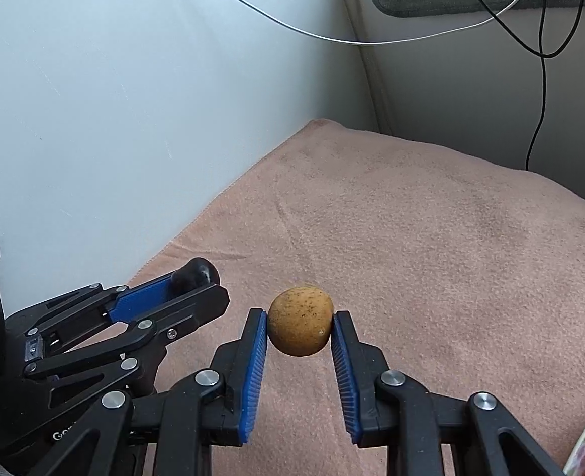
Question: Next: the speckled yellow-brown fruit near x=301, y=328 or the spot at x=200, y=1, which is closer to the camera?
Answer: The speckled yellow-brown fruit near x=301, y=328.

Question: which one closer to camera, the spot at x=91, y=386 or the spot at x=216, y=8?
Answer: The spot at x=91, y=386.

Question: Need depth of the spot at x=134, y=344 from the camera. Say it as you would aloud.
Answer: Ten centimetres.

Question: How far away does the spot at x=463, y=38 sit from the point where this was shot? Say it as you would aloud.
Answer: Twenty-seven centimetres.

